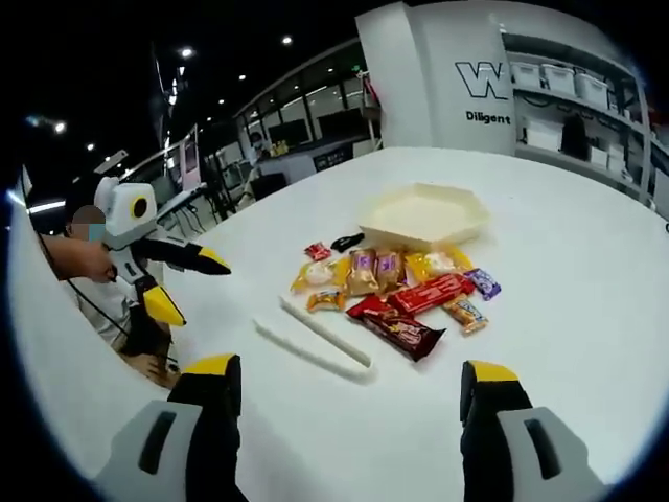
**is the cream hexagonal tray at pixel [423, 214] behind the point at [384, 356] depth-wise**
yep

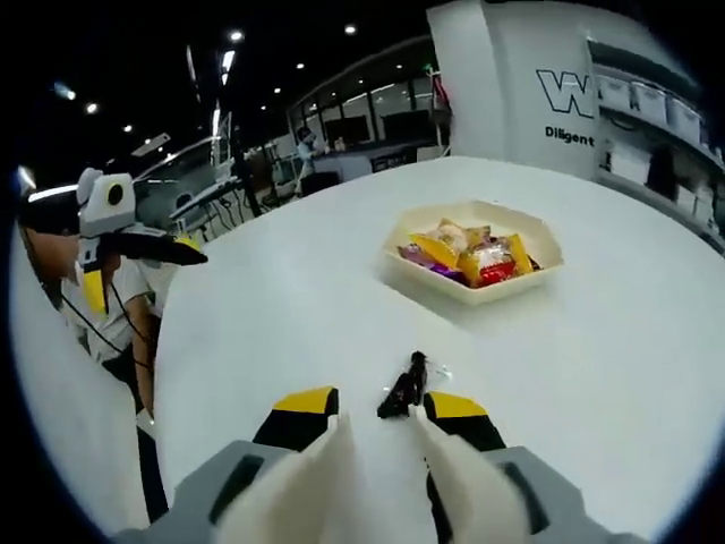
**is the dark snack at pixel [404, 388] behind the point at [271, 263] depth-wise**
nope

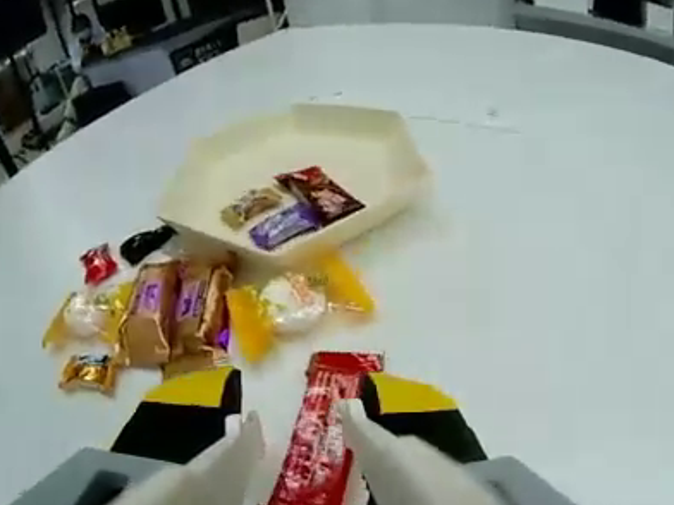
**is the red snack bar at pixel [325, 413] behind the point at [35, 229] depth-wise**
nope

